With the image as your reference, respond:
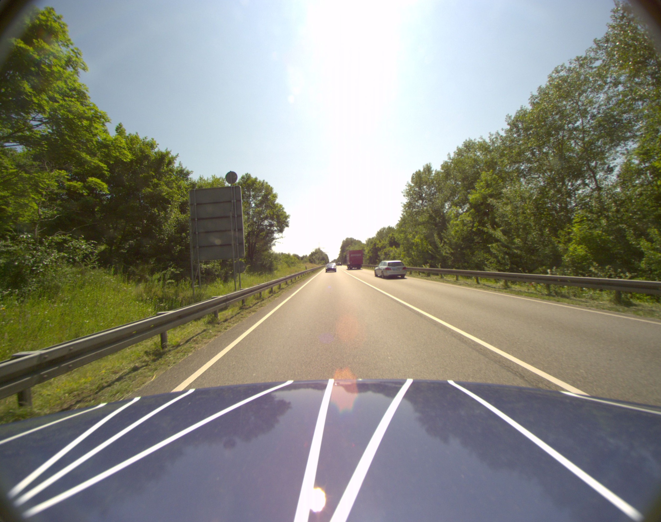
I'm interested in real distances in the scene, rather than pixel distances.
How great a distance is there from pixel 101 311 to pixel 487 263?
2130 centimetres

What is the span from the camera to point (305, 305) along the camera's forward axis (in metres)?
9.12

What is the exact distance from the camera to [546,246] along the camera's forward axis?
1280cm

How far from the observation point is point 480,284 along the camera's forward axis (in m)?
12.4

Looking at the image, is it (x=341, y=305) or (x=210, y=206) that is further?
(x=210, y=206)

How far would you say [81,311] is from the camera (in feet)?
21.4

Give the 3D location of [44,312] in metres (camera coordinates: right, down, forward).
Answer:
(-7.04, 1.21, 5.69)

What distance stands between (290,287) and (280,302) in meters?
5.77

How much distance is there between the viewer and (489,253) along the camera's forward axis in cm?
1656

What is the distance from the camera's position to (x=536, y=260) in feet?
39.2

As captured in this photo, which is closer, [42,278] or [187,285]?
[42,278]

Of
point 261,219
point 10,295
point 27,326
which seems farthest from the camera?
point 261,219

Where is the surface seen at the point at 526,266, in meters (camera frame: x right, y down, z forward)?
(10.88, 0.16, 12.94)

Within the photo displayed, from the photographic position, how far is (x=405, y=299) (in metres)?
9.76

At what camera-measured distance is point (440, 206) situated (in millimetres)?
22747

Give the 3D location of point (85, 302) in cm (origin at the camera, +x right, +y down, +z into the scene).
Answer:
(-719, 112, 676)

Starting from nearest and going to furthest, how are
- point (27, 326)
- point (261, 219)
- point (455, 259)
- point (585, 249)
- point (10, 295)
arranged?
point (27, 326), point (10, 295), point (585, 249), point (455, 259), point (261, 219)

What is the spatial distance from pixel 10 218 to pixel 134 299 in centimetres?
450

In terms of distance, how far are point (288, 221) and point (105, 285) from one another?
68.8 ft

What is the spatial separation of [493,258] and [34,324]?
20113 millimetres

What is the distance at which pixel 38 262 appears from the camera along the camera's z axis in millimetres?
6938

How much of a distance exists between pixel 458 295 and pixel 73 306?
13167mm

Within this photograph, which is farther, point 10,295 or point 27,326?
point 10,295
